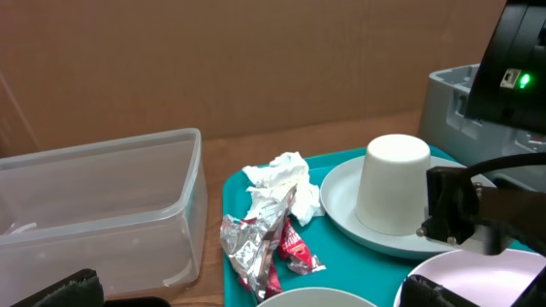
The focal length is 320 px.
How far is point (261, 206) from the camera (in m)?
0.33
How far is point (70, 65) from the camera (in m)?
0.57
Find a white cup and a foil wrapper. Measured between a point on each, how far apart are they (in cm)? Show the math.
White cup: at (392, 198), depth ~ 30.2 cm
Foil wrapper: at (249, 235), depth ~ 29.3 cm
Gap in the image plane ~ 14.1 cm
Depth gap = 30.2 - 29.3 = 0.9 cm
Total distance = sqrt(gap in the image plane**2 + depth gap**2) = sqrt(14.1**2 + 0.9**2) = 14.1 cm
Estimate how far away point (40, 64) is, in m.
0.57
